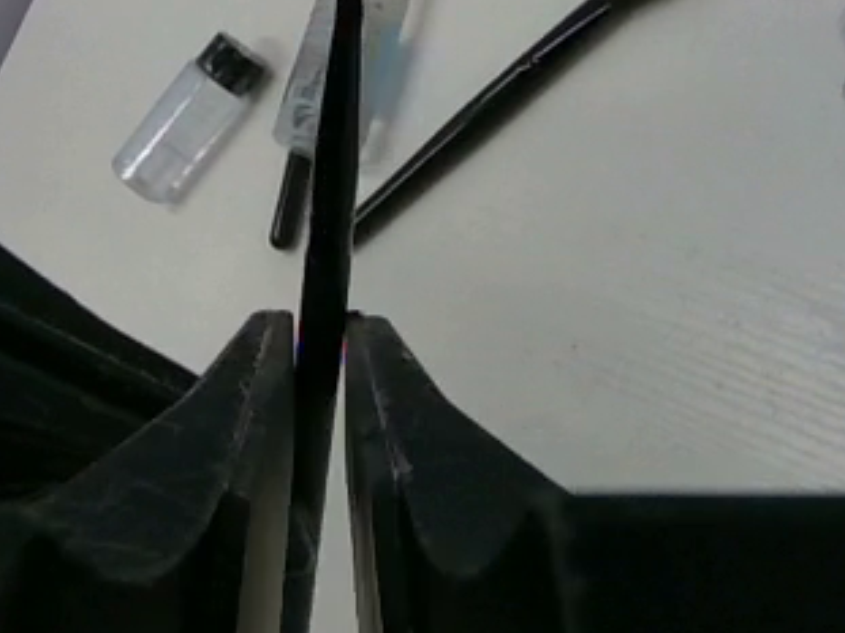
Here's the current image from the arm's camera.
**Question:** Turn this photo 90° to the right: does the slim tube located at <389, 1> end up above or below the small vial located at <194, 120>?
a) above
b) below
**Answer:** b

**Question:** Which side of the frame should the arm head for if it wants to avoid the small vial located at <194, 120>: left or right?
a) left
b) right
**Answer:** b

